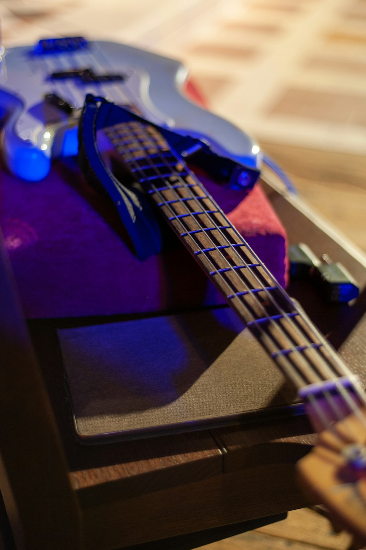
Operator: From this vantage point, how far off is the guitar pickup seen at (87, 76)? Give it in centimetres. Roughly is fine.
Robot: Roughly 123cm from the viewpoint.
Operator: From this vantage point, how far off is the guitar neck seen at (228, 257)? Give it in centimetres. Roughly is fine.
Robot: Roughly 77cm from the viewpoint.
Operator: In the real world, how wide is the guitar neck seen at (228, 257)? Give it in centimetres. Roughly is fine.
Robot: I'd put it at 5cm.
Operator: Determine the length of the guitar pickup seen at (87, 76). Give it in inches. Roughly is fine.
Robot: Roughly 5in at its longest.
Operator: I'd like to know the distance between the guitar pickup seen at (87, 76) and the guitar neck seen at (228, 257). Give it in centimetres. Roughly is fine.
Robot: Roughly 57cm.
